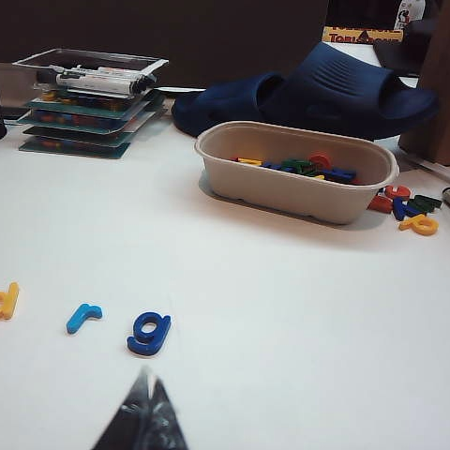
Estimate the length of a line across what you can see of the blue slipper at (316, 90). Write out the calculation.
Real size: about 26.5 cm
Edges: (209, 88), (434, 93)
Apparent size = sqrt((434 - 209)^2 + (93 - 88)^2) = 225 px
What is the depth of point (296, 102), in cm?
48.2
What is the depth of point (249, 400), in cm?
24.5
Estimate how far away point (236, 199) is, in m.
0.43
